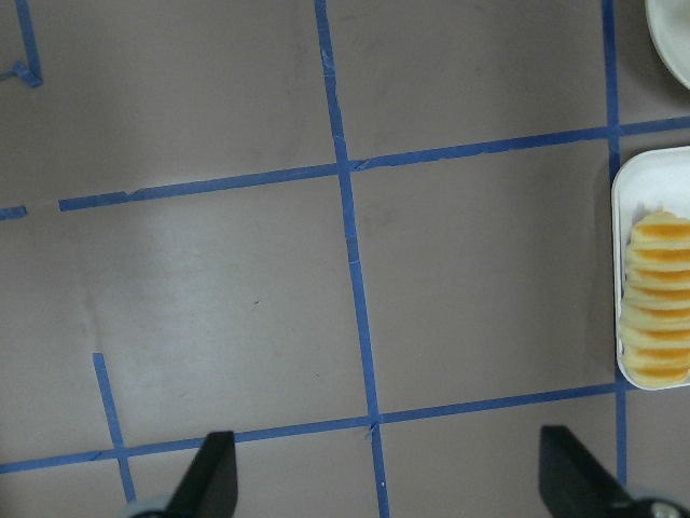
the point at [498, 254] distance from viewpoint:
17.7 inches
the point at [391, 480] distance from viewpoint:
19.2 inches
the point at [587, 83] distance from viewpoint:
16.7 inches
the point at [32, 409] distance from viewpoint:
18.2 inches
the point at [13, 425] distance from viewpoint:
18.3 inches
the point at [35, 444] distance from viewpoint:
18.5 inches
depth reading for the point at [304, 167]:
17.0 inches
